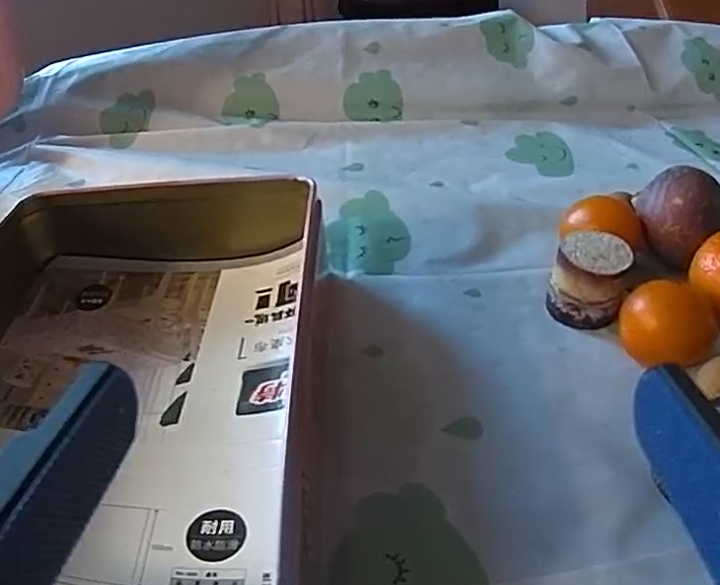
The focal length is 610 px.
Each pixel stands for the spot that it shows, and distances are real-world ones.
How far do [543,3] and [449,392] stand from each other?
2484 millimetres

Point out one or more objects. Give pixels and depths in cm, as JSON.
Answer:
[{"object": "open pink tin box", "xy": [303, 312], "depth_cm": 19.4}]

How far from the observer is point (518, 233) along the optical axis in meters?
0.297

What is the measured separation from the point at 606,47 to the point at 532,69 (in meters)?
0.074

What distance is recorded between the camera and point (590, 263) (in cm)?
22.6

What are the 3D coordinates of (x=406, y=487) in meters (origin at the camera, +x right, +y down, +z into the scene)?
(0.014, 0.062, 0.182)

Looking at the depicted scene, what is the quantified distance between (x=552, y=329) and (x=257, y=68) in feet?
1.028

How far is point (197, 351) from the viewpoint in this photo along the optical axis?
0.784 feet

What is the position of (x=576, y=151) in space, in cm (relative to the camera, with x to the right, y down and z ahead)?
(14.4, -9.1, 37.4)

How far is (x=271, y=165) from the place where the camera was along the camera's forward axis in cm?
37.7

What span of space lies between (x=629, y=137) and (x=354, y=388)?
29.2 cm

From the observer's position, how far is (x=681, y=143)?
37.5 centimetres

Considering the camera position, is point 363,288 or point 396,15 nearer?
point 363,288

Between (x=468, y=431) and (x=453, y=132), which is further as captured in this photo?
(x=453, y=132)

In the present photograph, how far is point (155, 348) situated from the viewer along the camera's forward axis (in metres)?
0.241

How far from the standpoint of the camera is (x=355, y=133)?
40.8cm

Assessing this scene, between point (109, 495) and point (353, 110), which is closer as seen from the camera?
point (109, 495)

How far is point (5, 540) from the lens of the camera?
6.6 centimetres
